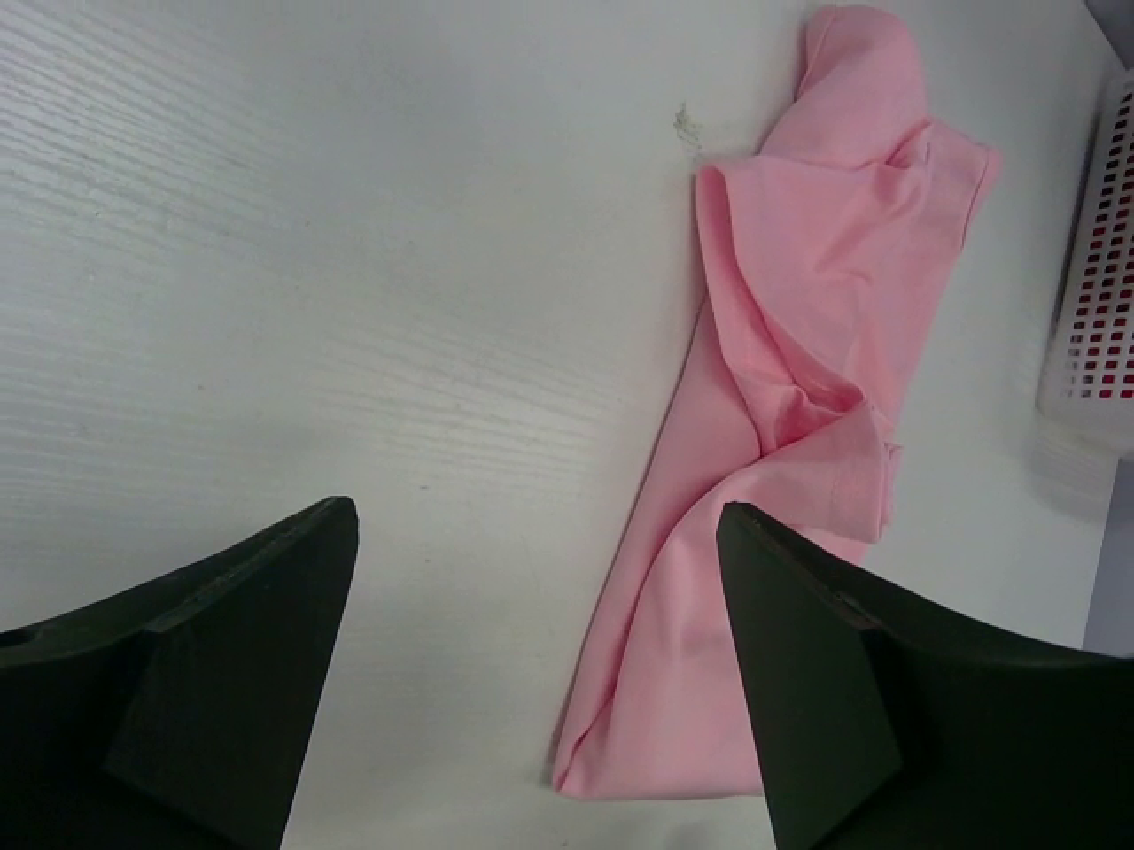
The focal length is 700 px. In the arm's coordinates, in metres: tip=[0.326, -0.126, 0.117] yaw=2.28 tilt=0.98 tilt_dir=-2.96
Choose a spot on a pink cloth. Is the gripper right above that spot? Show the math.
Pink cloth: at (833, 231)
Where the gripper would land: (360, 466)
Gap right in the picture ~ 0.221 m
Gap up in the picture ~ 0.100 m
Picture right, in the arm's axes = (cos(yaw), sin(yaw)) = (cos(2.28), sin(2.28)) = (-0.651, 0.759)
Picture up, in the arm's axes = (-sin(yaw), cos(yaw)) = (-0.759, -0.651)
Move = gap right * picture right + gap up * picture up = 0.221 * (-0.651, 0.759) + 0.100 * (-0.759, -0.651) = (-0.220, 0.103) m
Target = tip + move = (0.326, -0.126) + (-0.220, 0.103) = (0.106, -0.023) m
Length of the move = sqrt((-0.220)**2 + 0.103**2) = 0.243 m
Lined up (within 0.02 m)? 0.243 >= 0.02, so no
